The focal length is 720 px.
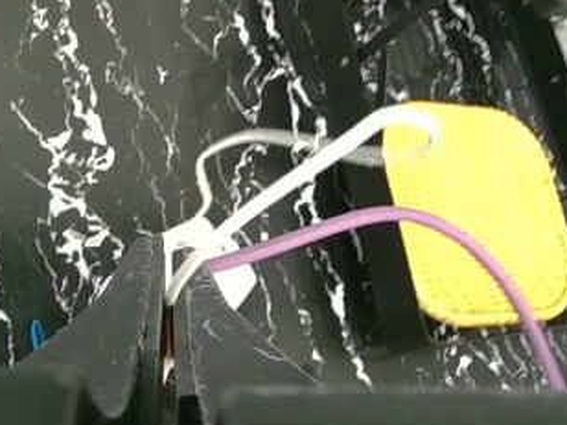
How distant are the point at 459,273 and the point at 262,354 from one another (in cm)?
56.6

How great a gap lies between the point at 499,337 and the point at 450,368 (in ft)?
0.236

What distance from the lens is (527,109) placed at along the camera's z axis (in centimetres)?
81.9

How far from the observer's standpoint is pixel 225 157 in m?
0.614

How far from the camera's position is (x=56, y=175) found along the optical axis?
1.740 feet

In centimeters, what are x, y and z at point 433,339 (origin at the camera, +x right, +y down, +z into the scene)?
(11.1, 9.6, 57.3)

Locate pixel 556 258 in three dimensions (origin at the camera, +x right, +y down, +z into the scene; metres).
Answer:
(0.243, 0.040, 0.688)

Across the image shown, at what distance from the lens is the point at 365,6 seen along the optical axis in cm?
76.0

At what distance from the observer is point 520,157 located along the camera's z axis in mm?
707

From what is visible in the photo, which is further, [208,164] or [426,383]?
[426,383]

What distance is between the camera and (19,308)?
489 millimetres

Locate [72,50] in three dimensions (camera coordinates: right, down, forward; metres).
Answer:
(-0.174, -0.133, 0.569)

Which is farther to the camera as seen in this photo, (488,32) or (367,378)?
(488,32)

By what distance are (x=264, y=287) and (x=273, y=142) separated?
0.434ft

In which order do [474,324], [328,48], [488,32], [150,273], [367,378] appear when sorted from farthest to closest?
1. [488,32]
2. [328,48]
3. [474,324]
4. [150,273]
5. [367,378]

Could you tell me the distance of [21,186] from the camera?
0.514 m

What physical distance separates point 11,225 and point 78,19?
0.627ft

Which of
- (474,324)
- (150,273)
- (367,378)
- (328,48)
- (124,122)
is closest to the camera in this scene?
(367,378)

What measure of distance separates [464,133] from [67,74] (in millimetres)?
361

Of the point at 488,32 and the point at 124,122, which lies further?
the point at 488,32

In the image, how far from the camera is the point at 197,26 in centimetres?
64.1

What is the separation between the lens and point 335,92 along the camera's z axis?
655 millimetres

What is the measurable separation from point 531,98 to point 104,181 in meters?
0.499
